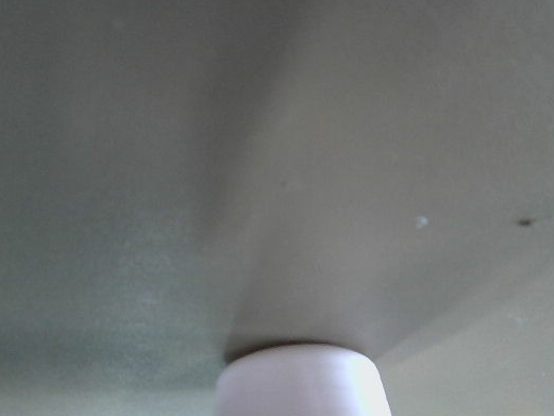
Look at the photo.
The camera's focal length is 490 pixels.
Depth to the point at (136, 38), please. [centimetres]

7 centimetres

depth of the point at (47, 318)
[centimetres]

14 centimetres

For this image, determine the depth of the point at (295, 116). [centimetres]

8 centimetres

